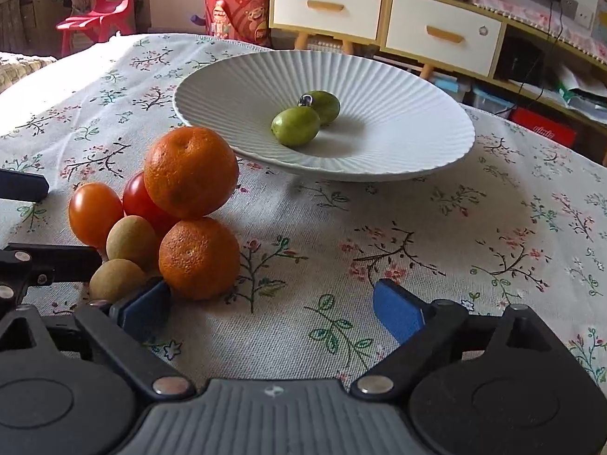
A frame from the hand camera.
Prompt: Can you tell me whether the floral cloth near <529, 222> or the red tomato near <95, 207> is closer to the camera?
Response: The red tomato.

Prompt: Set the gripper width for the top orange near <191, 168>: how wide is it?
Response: Approximately 4 centimetres.

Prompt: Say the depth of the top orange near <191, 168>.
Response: Approximately 13 centimetres.

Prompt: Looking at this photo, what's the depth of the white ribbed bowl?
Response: Approximately 24 centimetres.

